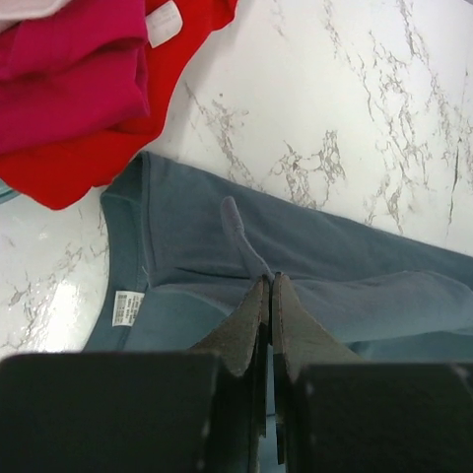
Input: Along its longest axis, how long is the label at (128,301) (inches)? Tell me briefly.
Output: 1.0 inches end to end.
Input: Farther one, the label at (128,301) or the cloth at (54,172)? Tell me briefly.
Output: It would be the label.
